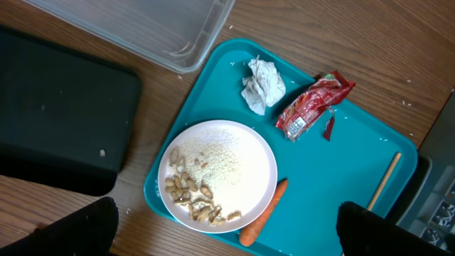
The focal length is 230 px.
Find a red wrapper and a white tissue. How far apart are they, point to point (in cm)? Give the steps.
Red wrapper: pixel (325, 93), depth ≈ 35.3 cm
White tissue: pixel (264, 91), depth ≈ 32.6 cm
Difference across the image ≈ 9.8 cm
Depth difference = 35.3 - 32.6 = 2.7 cm
Total distance = √(difference across the image² + depth difference²) = √(9.8² + 2.7²) = 10.2 cm
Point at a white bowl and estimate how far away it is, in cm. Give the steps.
Location: (254, 148)
Edge pixels: (158, 176), (276, 176)
Span in the image = 276 - 158 = 118 px
Actual span ≈ 18.6 cm
Depth = focal length · actual span / span in the image = 230 · 18.6 / 118 = 36.3 cm
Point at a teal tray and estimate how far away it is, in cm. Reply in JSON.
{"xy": [334, 170], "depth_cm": 40.4}
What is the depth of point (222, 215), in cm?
38.3
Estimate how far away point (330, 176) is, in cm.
40.5
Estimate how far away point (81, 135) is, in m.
0.340
